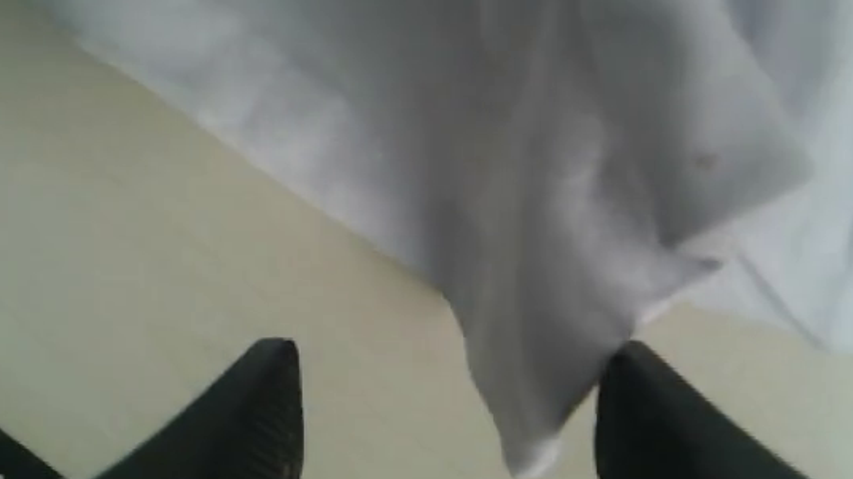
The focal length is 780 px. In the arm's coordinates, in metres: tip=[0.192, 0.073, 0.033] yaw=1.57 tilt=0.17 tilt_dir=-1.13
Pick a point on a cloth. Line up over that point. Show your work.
Cloth: pixel (586, 67)
Where the gripper would land: (473, 256)
Error right in the image ≈ 0.018 m
Error up in the image ≈ 0.039 m
Image right, in the arm's axes = (cos(yaw), sin(yaw)) = (cos(1.57), sin(1.57)) = (0.001, 1.000)
Image up, in the arm's axes = (-sin(yaw), cos(yaw)) = (-1.000, 0.001)
Move = error right × image right + error up × image up = 0.018 × (0.001, 1.000) + 0.039 × (-1.000, 0.001) = (-0.039, 0.018) m
Target = tip + move = (0.192, 0.073) + (-0.039, 0.018) = (0.153, 0.091) m
Length of the move = √((-0.039)² + 0.018²) = 0.043 m
Lined up already (within 0.02 m)? 0.043 ≥ 0.02, so no
